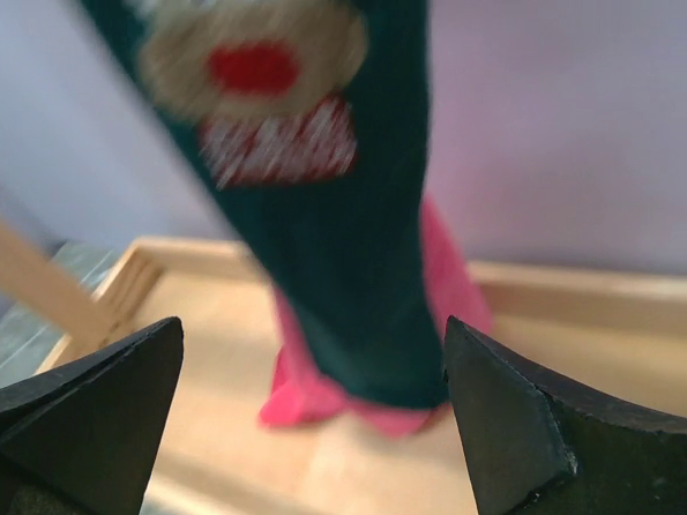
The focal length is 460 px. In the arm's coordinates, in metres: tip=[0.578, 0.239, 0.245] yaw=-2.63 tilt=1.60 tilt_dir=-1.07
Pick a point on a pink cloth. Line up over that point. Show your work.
Pink cloth: pixel (285, 410)
Where the gripper would land: (429, 507)
Gap right in the image ≈ -0.101 m
Gap up in the image ≈ 0.076 m
Image right, in the arm's axes = (cos(yaw), sin(yaw)) = (cos(-2.63), sin(-2.63)) = (-0.872, -0.490)
Image up, in the arm's axes = (-sin(yaw), cos(yaw)) = (0.490, -0.872)
Move = gap right × image right + gap up × image up = -0.101 × (-0.872, -0.490) + 0.076 × (0.490, -0.872) = (0.125, -0.017) m
New position = tip + move = (0.578, 0.239) + (0.125, -0.017) = (0.703, 0.222) m
Distance to move = √(0.125² + (-0.017)²) = 0.126 m
Already lined up (within 0.02 m)? 0.126 ≥ 0.02, so no
